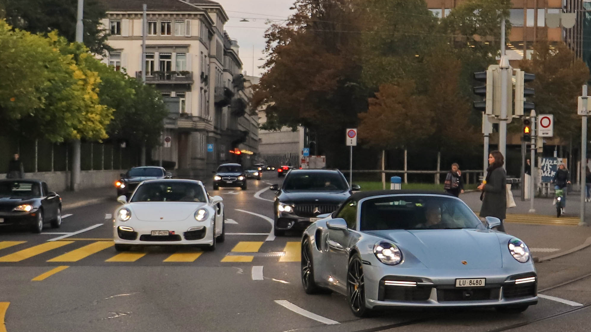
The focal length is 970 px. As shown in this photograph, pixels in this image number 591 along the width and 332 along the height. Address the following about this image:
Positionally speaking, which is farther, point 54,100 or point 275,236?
point 54,100

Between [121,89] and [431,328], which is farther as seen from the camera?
[121,89]

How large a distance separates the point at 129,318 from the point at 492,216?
24.3 feet

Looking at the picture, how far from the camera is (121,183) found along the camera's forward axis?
138 ft

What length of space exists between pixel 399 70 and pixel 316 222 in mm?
49235

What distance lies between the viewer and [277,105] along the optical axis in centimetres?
6119

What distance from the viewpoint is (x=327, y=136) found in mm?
66034

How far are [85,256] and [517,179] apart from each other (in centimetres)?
2582

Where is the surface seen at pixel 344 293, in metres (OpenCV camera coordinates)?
(0.52, 1.36, 10.32)

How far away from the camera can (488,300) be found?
922cm

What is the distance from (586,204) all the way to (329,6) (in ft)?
86.9

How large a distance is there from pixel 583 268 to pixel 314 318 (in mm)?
6790

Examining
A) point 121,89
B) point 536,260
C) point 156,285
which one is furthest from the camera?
point 121,89

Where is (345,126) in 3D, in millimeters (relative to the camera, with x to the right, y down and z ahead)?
(3329, -2656, 64637)

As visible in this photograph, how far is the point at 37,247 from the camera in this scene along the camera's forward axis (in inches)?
757

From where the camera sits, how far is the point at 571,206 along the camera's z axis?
1434 inches

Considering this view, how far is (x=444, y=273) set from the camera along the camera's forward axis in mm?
9131

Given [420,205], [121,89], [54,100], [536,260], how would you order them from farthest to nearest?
1. [121,89]
2. [54,100]
3. [536,260]
4. [420,205]

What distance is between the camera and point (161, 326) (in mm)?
9299

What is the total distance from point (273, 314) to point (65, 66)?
112ft

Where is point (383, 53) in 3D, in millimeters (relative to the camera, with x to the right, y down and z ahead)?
(5643, -7170, 62126)

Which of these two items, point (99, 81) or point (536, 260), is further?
point (99, 81)

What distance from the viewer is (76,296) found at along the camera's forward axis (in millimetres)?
11605
